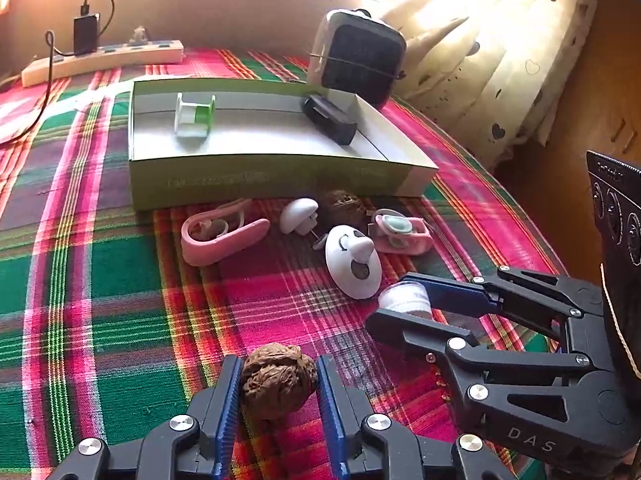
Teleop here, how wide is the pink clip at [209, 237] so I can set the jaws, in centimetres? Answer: It's about 2.5 centimeters across.
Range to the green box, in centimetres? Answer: It's 16.3 centimeters away.
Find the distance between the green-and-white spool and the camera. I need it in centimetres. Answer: 20.9 centimeters.
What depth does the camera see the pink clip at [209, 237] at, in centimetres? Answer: Roughly 15.4 centimeters from the viewpoint.
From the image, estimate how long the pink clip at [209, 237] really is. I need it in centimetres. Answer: Estimated 4.5 centimeters.
